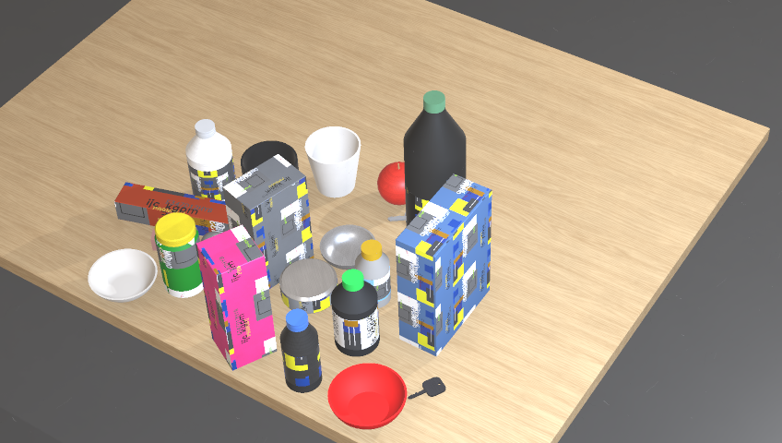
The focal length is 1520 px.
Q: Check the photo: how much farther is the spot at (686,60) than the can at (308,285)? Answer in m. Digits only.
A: 1.53
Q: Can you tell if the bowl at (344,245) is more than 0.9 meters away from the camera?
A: yep
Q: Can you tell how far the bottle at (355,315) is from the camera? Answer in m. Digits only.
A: 2.10
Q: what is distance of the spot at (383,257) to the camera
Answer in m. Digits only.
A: 2.18
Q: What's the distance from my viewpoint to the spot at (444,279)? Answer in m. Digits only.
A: 2.07
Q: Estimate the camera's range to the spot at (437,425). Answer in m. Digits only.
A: 2.07
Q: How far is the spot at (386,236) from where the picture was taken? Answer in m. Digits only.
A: 2.33
